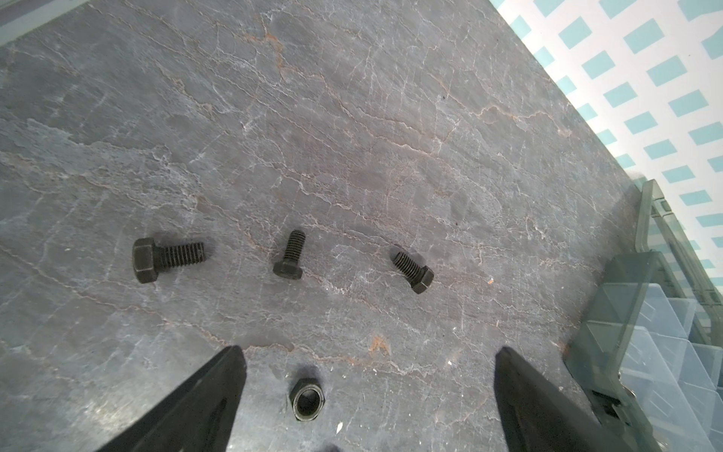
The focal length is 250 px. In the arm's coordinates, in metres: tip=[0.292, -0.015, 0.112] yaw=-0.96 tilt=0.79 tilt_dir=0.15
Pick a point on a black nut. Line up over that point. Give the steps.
Black nut: at (307, 394)
Going straight down, the gripper lands at: (306, 323)
Offset right in the picture: about 0.003 m
Offset up in the picture: about -0.043 m
Picture right, in the arm's axes = (cos(yaw), sin(yaw)) = (cos(-0.96), sin(-0.96)) = (0.574, -0.819)
Picture up, in the arm's axes = (-sin(yaw), cos(yaw)) = (0.819, 0.574)
Move = offset right * picture right + offset up * picture up = 0.003 * (0.574, -0.819) + (-0.043) * (0.819, 0.574) = (-0.033, -0.027) m
New position = tip + move = (0.292, -0.015) + (-0.033, -0.027) = (0.259, -0.042) m
Distance to move = sqrt((-0.033)^2 + (-0.027)^2) = 0.043 m
Lined up to begin with (within 0.02 m)? 0.043 >= 0.02, so no
